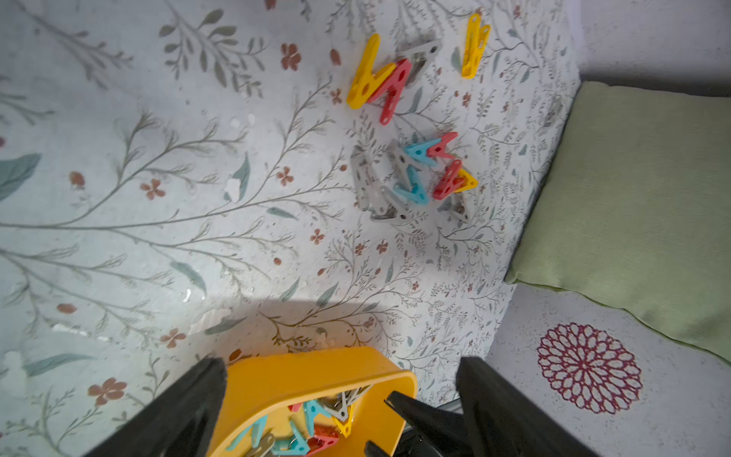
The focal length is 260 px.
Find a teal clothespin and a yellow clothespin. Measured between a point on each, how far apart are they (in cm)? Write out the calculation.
Teal clothespin: at (417, 149), depth: about 27.1 cm
Yellow clothespin: at (366, 81), depth: about 21.1 cm
Gap across the image: about 6.8 cm
Depth gap = 27.1 - 21.1 = 6.0 cm
Distance = sqrt(gap across the image^2 + depth gap^2) = sqrt(6.8^2 + 6.0^2) = 9.1 cm
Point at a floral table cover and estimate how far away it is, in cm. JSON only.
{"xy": [189, 240], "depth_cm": 17.5}
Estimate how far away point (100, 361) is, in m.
0.161
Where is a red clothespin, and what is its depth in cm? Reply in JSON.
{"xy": [394, 84], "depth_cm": 23.0}
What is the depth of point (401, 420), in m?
0.310
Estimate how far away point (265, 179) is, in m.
0.195
